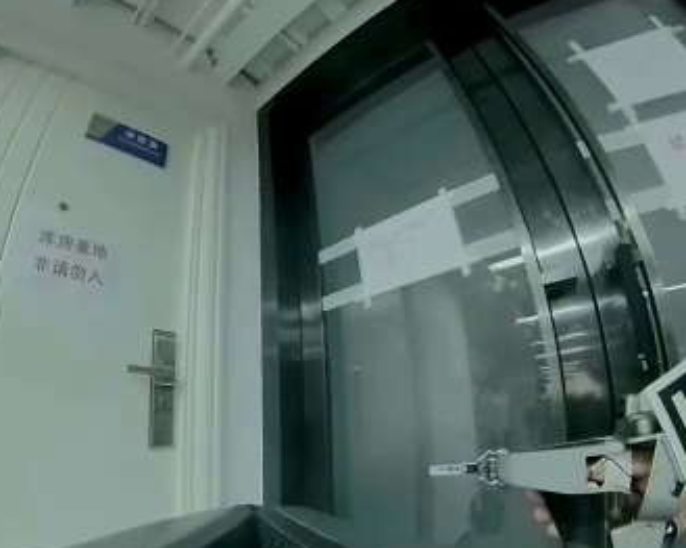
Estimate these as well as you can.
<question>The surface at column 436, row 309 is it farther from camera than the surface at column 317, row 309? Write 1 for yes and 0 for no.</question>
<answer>0</answer>
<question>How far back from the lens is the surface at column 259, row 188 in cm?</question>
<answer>Approximately 134.5 cm.</answer>
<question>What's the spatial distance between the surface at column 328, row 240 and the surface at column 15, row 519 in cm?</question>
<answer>Approximately 126.3 cm.</answer>
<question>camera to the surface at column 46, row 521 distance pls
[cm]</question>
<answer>Approximately 34.3 cm.</answer>
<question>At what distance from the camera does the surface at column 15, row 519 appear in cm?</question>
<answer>Approximately 29.1 cm.</answer>
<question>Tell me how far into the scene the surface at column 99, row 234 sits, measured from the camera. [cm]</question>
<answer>Approximately 73.0 cm.</answer>
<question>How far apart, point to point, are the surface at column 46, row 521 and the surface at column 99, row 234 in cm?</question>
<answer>Approximately 78.0 cm.</answer>
